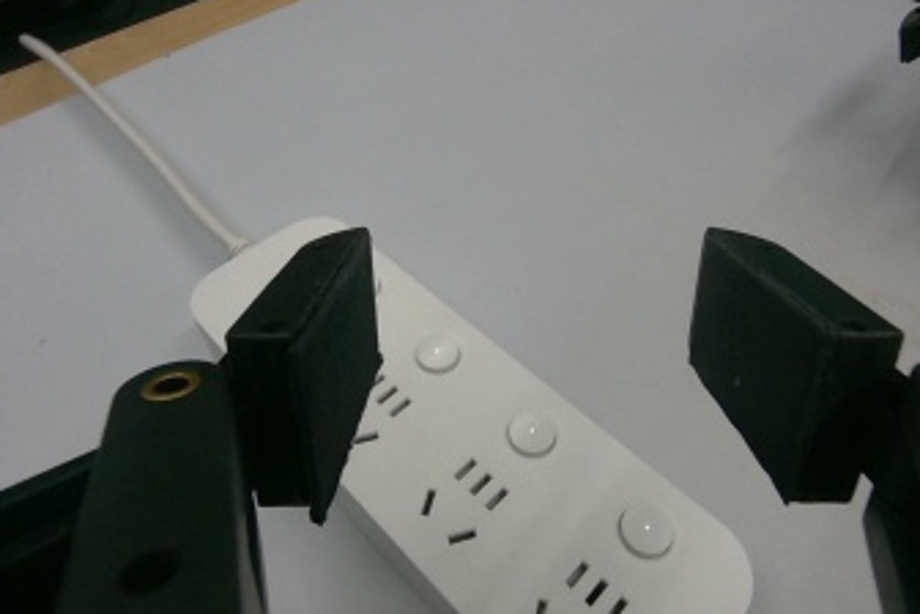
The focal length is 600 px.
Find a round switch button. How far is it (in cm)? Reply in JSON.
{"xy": [647, 524], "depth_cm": 16.5}
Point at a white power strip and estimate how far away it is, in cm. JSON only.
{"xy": [538, 533], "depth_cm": 16.5}
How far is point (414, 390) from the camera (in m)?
0.193
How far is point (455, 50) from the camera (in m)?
0.393
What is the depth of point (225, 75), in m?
0.373
